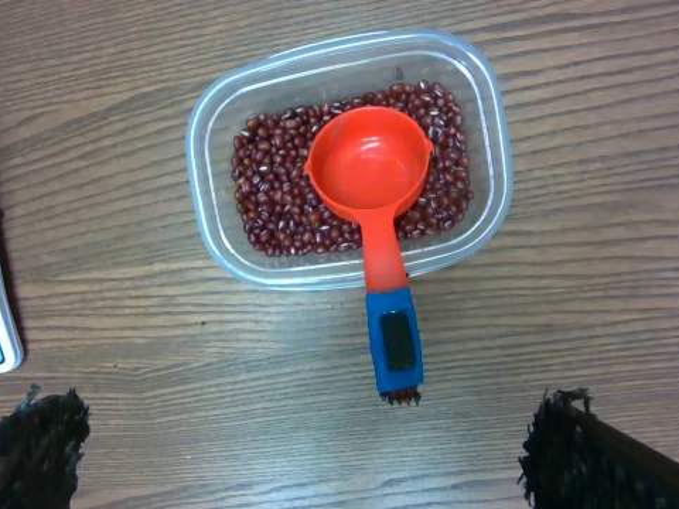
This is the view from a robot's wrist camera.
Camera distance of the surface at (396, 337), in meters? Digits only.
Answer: 0.213
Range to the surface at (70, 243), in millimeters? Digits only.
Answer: 321
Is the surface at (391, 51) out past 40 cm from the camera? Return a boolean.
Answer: False
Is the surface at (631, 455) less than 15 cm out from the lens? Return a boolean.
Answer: True
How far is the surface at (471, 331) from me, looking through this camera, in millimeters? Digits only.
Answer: 301
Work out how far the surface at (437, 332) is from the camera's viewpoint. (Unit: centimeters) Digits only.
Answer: 30.3
